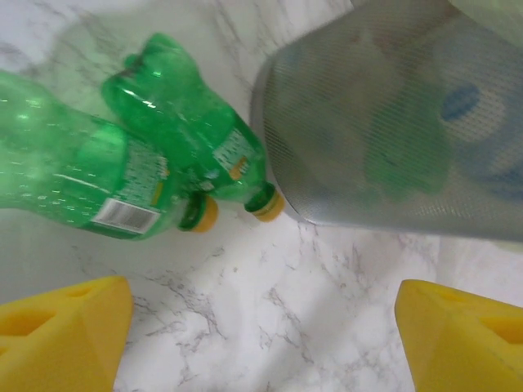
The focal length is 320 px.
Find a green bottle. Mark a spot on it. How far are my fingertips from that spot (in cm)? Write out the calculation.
Where the fingertips would meet: pixel (263, 294), depth ~ 9.5 cm
Green bottle: pixel (73, 169), depth ~ 14.5 cm
Ahead = object depth - fingertip depth = 14.5 - 9.5 = 5.0 cm
Right of the fingertips ~ -8.6 cm
Down from the fingertips ~ -4.1 cm
Total distance = sqrt(ahead**2 + right**2 + down**2) = sqrt(5.0**2 + (-8.6)**2 + (-4.1)**2) = 10.8 cm
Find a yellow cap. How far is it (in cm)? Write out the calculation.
Pixel: (273, 208)
Edges: (259, 219), (282, 198)
Span in the image = sqrt((282 - 259)**2 + (219 - 198)**2) = 31 px
Actual span ~ 2.6 cm
Depth = focal length * actual span / span in the image = 320 * 2.6 / 31 = 26.8 cm
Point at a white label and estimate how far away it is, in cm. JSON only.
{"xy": [122, 216], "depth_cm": 16.7}
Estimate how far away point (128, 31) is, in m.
0.227
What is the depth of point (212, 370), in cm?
26.9
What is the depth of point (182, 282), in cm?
25.1
